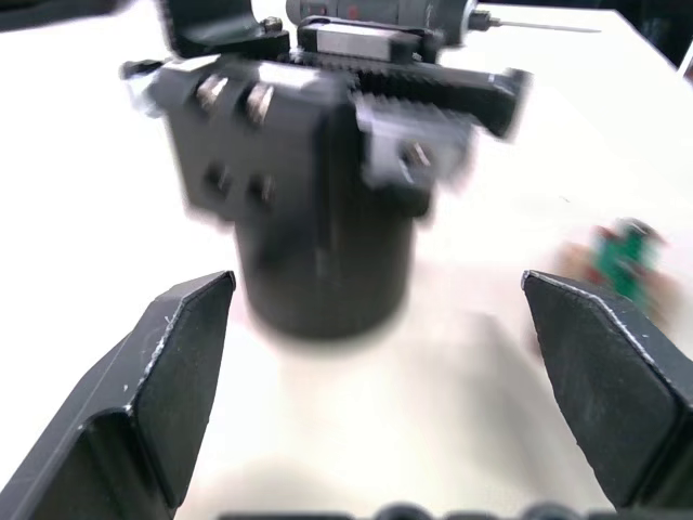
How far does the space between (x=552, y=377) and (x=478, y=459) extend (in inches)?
1.00

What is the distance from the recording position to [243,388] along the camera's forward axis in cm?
9.8

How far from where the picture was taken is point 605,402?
70mm

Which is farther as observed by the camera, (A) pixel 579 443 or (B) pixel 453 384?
(B) pixel 453 384

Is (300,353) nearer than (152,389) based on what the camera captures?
No

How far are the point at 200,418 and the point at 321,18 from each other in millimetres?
90

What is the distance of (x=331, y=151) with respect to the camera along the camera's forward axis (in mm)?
74

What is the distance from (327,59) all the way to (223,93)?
1.13 inches

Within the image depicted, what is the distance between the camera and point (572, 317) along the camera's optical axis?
0.264 feet

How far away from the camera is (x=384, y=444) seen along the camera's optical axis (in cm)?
8.9

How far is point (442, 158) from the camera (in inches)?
2.90

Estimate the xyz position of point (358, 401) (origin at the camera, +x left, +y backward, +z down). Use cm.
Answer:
(-0.3, -9.7, 3.3)

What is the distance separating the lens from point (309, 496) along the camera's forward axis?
8.0cm

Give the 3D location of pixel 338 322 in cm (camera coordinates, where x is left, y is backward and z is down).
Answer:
(0.2, -11.0, 1.7)

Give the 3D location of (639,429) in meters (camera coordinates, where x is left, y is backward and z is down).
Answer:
(-0.043, -0.063, 0.026)

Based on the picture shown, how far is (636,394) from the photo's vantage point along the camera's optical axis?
6.4 centimetres

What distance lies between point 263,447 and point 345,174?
57 mm

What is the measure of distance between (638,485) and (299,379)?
6.6 cm

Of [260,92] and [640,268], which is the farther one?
[640,268]

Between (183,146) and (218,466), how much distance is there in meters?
0.063

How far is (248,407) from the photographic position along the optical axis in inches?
3.70
